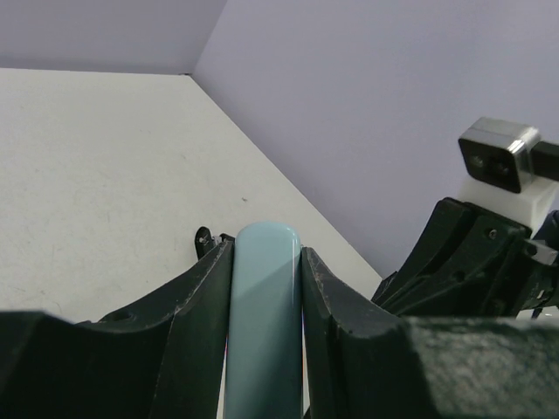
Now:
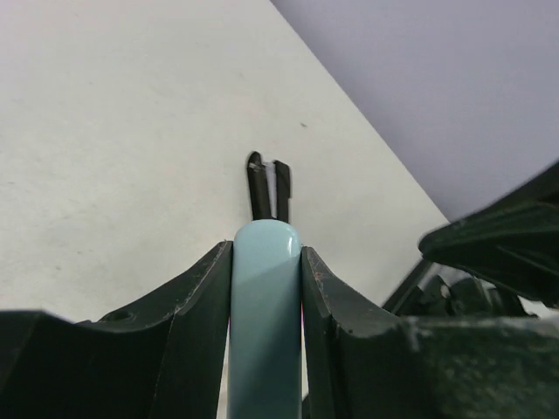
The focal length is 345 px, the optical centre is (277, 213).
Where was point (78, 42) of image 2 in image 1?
[24, 132]
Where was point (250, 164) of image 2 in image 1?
[199, 239]
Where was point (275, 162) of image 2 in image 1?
[222, 235]
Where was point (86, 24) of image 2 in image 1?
[33, 115]
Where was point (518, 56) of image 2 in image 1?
[413, 137]
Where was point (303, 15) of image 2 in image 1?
[235, 104]
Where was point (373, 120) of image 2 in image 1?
[305, 191]
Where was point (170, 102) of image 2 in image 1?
[118, 185]
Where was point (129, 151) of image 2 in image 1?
[79, 234]
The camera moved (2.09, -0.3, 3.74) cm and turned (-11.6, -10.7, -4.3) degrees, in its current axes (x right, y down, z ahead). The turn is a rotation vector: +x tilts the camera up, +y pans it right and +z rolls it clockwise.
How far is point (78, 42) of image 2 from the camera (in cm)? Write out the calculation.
Same point in image 1: (24, 132)
Lens distortion: small
With the camera's turn undone = (24, 132) rotated by (11.6, 10.7, 4.3) degrees = (107, 51)
Disparity in x = 107 - 78 = 29 px
Pixels from centre = 107 - 277 = -170 px
Depth = (focal length * move right - pixels from centre * move ahead) / disparity = (345 * 2.09 - (-170) * 3.74) / 29 = (721.05 - (-635.8)) / 29 = 1356.85 / 29 = 46.8 cm
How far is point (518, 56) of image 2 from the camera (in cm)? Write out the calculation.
Same point in image 1: (413, 137)
Lens distortion: small
With the camera's turn undone = (413, 137) rotated by (11.6, 10.7, 4.3) degrees = (517, 62)
Disparity in y = 62 - 56 = 6 px, too small to triangulate
Depth ≈ 55.7 cm
